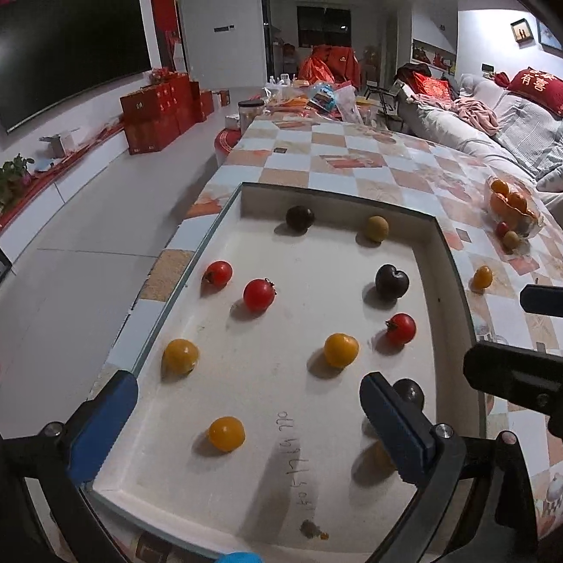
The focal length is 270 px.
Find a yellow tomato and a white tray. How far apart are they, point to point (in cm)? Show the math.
Yellow tomato: at (181, 356), depth ≈ 15.9 cm
White tray: at (336, 249), depth ≈ 23.6 cm
Gap across the image ≈ 14.8 cm
Depth gap = 23.6 - 15.9 = 7.7 cm
Straight-line distance = √(gap across the image² + depth gap²) = √(14.8² + 7.7²) = 16.7 cm
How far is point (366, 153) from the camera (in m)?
0.386
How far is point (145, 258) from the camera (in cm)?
109.6
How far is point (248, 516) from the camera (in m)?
0.109
